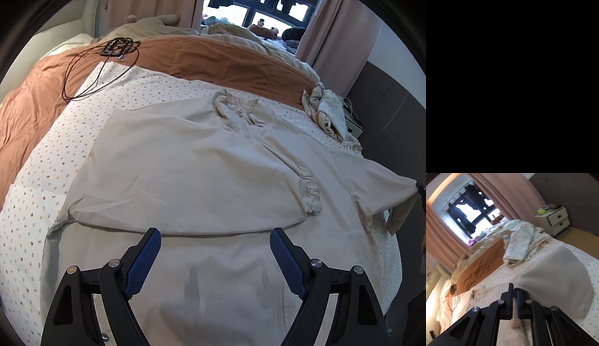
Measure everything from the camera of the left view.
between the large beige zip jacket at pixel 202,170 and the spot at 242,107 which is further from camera the spot at 242,107
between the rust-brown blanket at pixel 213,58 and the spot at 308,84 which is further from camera the spot at 308,84
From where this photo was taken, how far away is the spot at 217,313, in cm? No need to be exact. 16 centimeters
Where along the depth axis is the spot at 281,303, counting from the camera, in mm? 176 millimeters
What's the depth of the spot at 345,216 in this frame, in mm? 307 millimeters
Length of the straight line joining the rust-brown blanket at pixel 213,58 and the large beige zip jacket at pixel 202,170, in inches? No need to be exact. 20 inches
